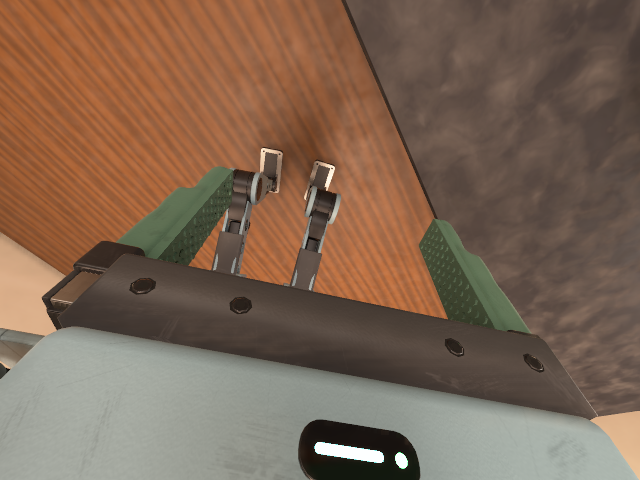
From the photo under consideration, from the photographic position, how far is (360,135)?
1094 mm

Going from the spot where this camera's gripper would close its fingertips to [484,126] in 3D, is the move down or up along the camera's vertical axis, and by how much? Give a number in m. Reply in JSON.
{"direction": "up", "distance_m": 0.138}

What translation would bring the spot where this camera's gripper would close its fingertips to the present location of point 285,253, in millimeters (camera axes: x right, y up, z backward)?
(-194, -90, -1319)

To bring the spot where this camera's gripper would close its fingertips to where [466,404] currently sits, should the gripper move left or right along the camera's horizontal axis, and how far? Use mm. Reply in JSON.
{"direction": "right", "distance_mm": 22}

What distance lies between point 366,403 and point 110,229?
5.880ft

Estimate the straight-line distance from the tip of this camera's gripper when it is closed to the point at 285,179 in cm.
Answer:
111.2

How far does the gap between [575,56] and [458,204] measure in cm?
21.4

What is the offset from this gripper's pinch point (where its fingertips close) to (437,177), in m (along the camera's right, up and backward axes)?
(0.173, 0.079, -0.264)

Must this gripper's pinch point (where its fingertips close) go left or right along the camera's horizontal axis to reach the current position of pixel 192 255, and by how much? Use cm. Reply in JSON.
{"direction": "left", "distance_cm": 5.8}

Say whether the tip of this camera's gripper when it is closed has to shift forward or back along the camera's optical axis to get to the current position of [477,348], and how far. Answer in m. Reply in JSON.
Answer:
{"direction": "back", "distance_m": 0.086}

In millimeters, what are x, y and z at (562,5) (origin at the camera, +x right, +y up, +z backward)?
(265, 256, -295)

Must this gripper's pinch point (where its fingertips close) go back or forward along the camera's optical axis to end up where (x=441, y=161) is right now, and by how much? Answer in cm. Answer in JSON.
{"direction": "forward", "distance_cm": 24.9}

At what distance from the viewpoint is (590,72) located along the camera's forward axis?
32.9 cm

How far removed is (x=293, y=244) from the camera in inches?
56.40

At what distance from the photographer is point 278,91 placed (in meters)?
1.018

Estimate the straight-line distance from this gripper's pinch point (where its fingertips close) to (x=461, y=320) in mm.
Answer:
82

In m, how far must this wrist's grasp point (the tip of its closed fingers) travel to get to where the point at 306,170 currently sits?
1.082

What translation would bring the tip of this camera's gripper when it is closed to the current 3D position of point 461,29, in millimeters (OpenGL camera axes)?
(156, 226, -160)

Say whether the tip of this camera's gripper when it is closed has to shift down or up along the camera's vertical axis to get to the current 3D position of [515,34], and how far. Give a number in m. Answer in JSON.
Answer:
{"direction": "up", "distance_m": 0.220}

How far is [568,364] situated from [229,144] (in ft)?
4.322
